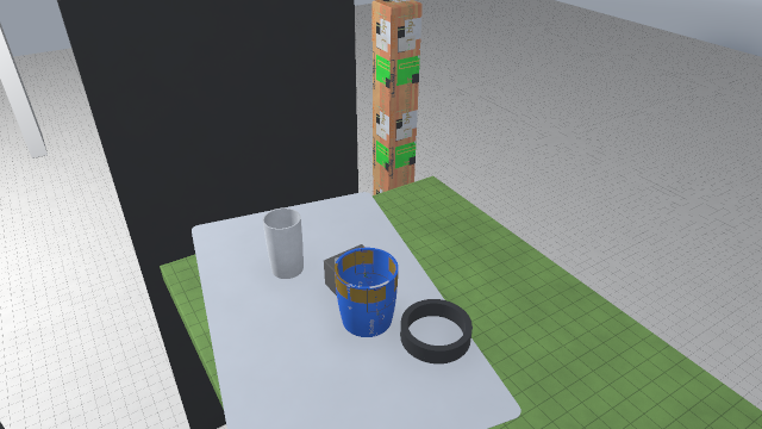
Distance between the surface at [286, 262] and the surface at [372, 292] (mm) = 184
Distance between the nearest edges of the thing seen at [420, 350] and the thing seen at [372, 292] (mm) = 12
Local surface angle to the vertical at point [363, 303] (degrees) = 2
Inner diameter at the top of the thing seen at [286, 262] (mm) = 51
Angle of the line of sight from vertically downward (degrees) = 56
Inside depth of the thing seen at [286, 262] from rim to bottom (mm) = 91
